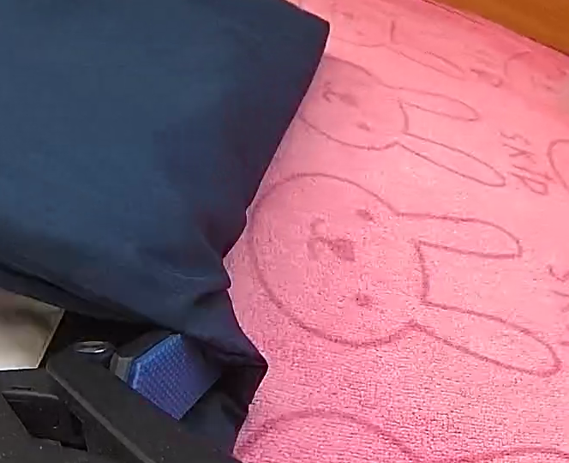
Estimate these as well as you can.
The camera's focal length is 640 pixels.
What is the distance between the camera and the pink bunny-print cloth at x=470, y=186?
Options: 47.2 centimeters | 13.9 centimeters | 25.6 centimeters | 7.6 centimeters
25.6 centimeters
From the pink bunny-print cloth at x=470, y=186, how far is the spot at x=529, y=262?
Options: 4.5 centimeters | 3.1 centimeters | 2.1 centimeters | 1.5 centimeters
4.5 centimeters
Report the depth value at the spot at x=150, y=440.
Options: 4.8 centimeters | 17.1 centimeters | 7.3 centimeters | 11.2 centimeters
7.3 centimeters
